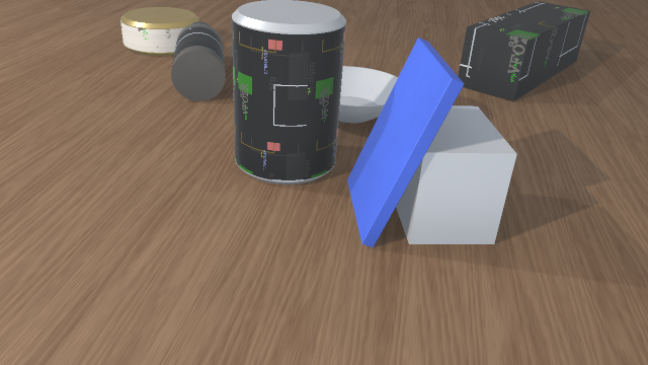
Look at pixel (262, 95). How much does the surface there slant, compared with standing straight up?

0 degrees.

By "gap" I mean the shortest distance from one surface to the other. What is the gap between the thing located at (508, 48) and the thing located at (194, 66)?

24 centimeters.

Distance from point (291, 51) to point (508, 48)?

28 centimeters.

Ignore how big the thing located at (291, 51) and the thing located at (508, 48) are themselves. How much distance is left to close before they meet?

22 centimeters.

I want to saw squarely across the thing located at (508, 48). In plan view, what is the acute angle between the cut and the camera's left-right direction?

37 degrees.

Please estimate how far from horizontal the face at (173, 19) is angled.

2 degrees.

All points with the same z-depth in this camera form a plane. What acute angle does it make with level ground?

61 degrees.

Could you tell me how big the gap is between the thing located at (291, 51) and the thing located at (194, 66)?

9 centimeters.

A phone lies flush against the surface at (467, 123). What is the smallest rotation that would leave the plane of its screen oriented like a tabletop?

0 degrees.

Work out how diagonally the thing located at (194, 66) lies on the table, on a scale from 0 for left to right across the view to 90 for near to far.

80 degrees.

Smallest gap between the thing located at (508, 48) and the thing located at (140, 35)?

29 centimeters.

